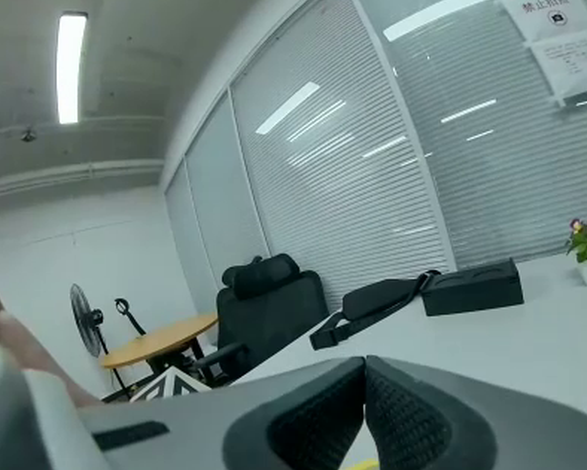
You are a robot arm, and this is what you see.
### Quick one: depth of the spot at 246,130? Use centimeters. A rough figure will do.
150 centimeters

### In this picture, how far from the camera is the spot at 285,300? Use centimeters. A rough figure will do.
115 centimeters

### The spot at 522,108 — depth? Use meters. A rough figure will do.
0.42 meters

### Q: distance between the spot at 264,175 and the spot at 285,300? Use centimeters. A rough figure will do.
76 centimeters

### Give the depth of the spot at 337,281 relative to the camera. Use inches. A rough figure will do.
44 inches

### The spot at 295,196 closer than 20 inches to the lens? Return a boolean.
False

